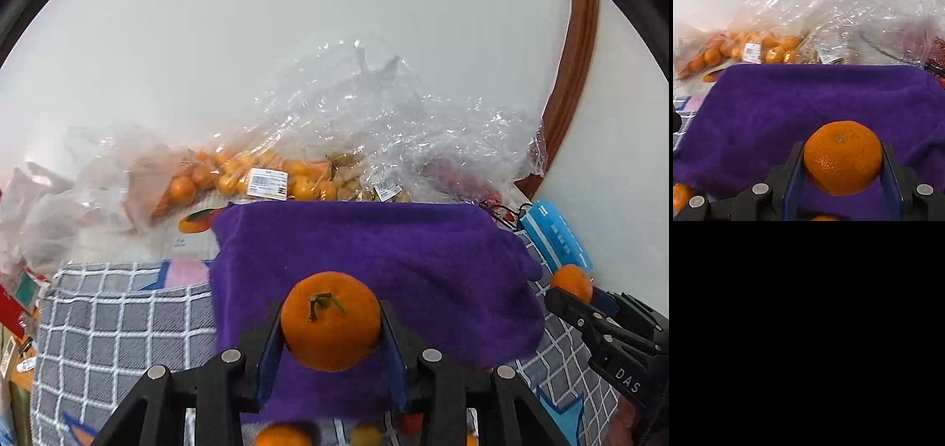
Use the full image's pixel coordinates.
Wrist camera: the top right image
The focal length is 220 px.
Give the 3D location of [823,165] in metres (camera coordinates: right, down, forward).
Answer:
(0.006, 0.026, 0.101)

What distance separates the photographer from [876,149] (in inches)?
4.15

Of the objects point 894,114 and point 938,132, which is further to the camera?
point 894,114

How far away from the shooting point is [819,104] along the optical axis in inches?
12.58

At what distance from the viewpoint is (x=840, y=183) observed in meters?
0.10

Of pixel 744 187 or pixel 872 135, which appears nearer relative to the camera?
pixel 872 135

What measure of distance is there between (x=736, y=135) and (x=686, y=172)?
0.10 m

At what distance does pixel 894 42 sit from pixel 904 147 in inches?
6.45

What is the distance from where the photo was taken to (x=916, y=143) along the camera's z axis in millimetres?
223

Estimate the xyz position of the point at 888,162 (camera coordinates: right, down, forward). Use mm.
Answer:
(36, 25, 95)

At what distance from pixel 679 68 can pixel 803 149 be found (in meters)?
0.41

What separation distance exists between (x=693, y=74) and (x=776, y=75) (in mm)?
243

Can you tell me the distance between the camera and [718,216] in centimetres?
7.1

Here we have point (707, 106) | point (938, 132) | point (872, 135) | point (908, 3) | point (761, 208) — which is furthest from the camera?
point (707, 106)

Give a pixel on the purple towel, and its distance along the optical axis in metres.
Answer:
(824, 100), 0.322 metres

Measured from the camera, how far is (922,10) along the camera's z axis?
9.14 inches

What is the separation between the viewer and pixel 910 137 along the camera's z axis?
236 millimetres

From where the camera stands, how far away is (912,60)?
0.31 meters
